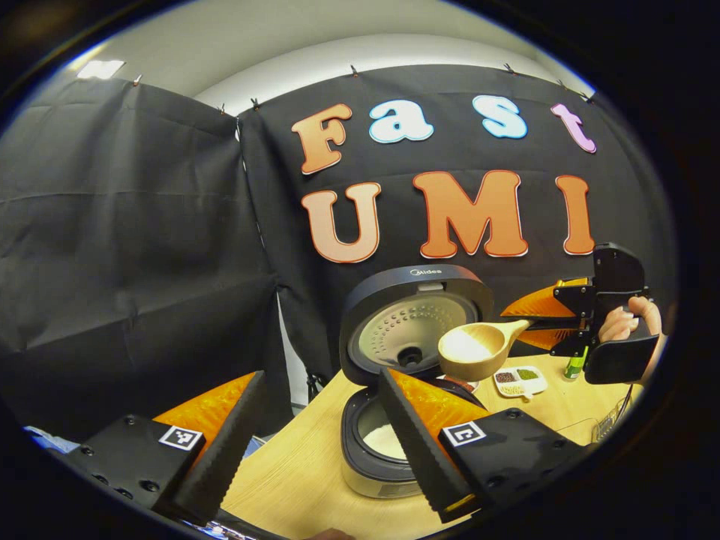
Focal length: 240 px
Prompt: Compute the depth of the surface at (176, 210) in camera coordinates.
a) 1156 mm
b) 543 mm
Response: b

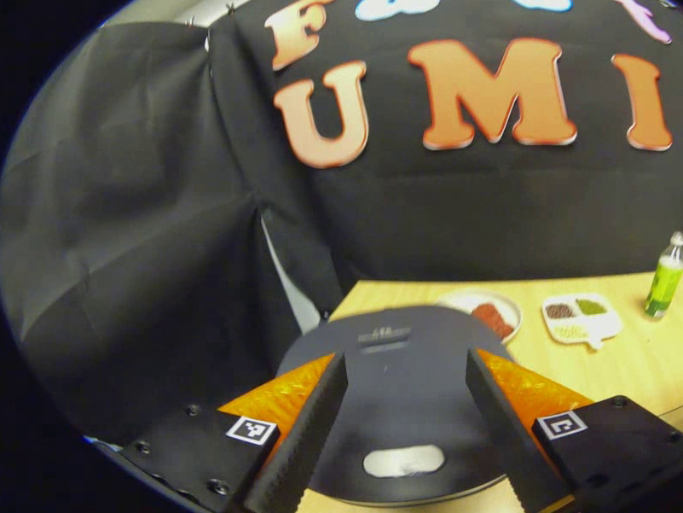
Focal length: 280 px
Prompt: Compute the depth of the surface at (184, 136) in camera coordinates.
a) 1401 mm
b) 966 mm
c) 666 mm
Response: c

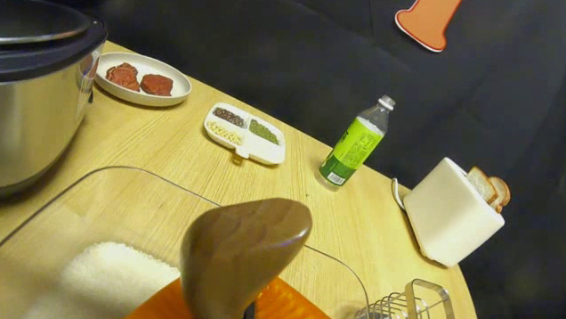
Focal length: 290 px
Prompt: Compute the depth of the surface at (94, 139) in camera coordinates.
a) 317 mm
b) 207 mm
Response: a

